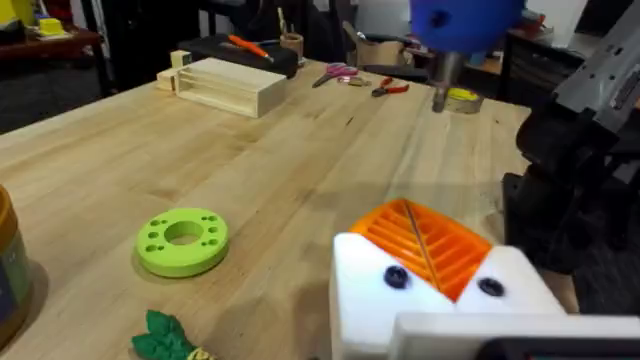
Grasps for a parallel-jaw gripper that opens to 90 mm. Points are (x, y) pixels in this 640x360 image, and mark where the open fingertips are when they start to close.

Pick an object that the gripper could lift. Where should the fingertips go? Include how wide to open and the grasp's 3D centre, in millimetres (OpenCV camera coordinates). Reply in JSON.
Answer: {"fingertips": [[188, 241], [214, 281]], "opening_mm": 64, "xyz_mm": [-116, 76, 361]}

